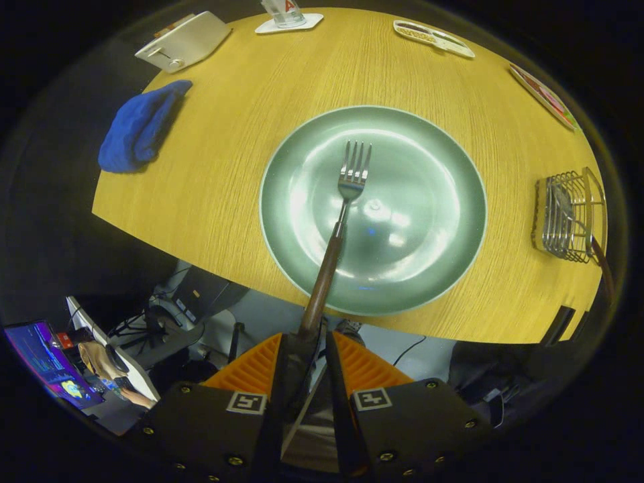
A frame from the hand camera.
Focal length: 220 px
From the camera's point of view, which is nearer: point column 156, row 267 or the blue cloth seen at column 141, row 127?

The blue cloth seen at column 141, row 127.

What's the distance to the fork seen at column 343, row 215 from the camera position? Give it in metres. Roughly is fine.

0.21 metres.

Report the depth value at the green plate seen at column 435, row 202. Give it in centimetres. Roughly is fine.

20 centimetres.

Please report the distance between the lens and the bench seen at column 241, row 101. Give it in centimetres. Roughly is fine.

23 centimetres.

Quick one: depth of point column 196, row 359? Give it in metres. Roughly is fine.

1.11 metres.

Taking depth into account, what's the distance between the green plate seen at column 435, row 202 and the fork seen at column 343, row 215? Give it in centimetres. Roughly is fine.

10 centimetres.

